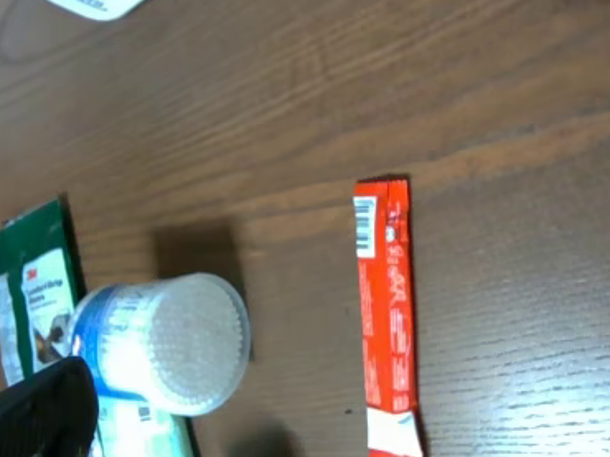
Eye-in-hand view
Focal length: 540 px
The thin red packet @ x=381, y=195 is located 19.8cm from the end effector's fingertips.
